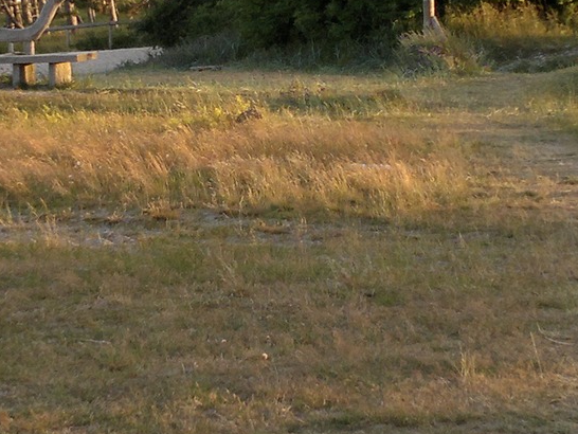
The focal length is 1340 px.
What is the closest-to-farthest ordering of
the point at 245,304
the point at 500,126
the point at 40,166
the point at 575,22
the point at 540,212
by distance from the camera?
the point at 245,304 → the point at 540,212 → the point at 40,166 → the point at 500,126 → the point at 575,22

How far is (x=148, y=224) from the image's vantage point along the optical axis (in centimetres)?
1034

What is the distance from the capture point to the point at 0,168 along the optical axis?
12.1 meters

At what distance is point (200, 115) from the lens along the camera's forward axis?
610 inches

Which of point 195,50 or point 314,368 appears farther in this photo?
point 195,50

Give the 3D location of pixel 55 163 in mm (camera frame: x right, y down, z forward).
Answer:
(-2175, -497, 12403)

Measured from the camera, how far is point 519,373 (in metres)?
6.28

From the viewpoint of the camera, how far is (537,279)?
814 cm

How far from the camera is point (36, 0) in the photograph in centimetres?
4944

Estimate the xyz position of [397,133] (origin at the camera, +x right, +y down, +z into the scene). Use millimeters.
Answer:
(1119, -859, 13820)

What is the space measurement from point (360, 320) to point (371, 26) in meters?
21.3

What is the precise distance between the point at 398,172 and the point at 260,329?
4451mm

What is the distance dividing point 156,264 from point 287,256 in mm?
874

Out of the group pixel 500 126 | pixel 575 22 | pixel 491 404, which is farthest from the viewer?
pixel 575 22

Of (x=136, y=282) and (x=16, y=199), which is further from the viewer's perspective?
(x=16, y=199)

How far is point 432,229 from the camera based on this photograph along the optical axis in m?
9.86

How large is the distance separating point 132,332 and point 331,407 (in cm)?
158

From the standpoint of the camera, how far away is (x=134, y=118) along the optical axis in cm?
1564

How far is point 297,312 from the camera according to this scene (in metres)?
7.51

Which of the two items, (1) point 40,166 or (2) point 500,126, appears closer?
(1) point 40,166

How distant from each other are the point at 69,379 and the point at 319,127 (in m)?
8.20

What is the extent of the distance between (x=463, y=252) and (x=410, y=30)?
18.3 meters

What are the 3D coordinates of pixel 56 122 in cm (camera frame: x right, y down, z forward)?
(-268, -109, 1533)
